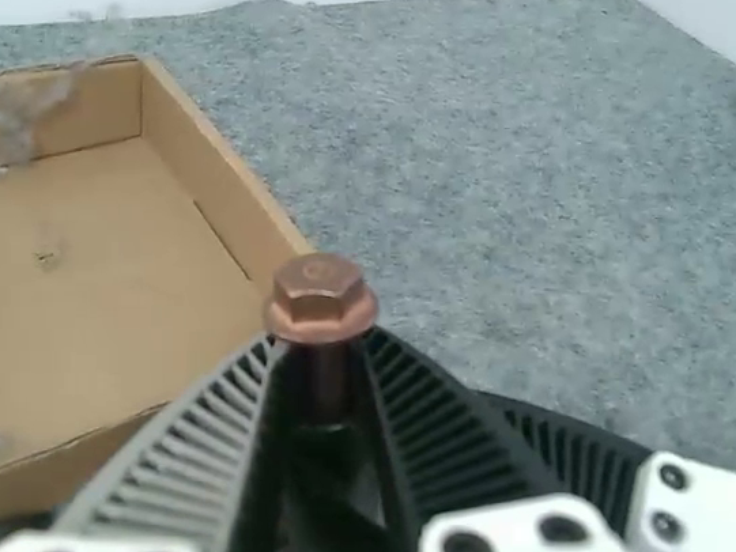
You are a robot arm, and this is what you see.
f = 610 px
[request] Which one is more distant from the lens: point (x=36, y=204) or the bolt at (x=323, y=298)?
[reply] point (x=36, y=204)
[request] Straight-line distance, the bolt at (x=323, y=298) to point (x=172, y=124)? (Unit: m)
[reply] ~0.191 meters
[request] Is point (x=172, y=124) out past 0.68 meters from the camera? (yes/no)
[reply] no
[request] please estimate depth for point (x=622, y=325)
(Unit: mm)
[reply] ~253 millimeters
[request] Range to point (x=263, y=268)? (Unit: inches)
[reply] ~9.7 inches
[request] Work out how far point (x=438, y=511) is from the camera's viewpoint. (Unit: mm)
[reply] ~83 millimeters
